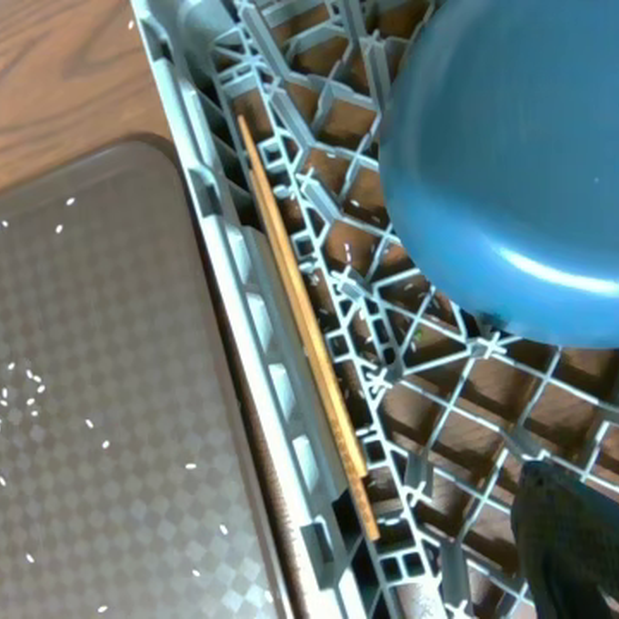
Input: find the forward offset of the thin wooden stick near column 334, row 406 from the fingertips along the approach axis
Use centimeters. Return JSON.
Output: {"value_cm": 20.4}
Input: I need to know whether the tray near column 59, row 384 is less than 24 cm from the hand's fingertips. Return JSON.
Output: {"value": false}
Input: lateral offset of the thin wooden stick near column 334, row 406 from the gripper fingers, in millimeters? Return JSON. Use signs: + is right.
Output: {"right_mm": 48}
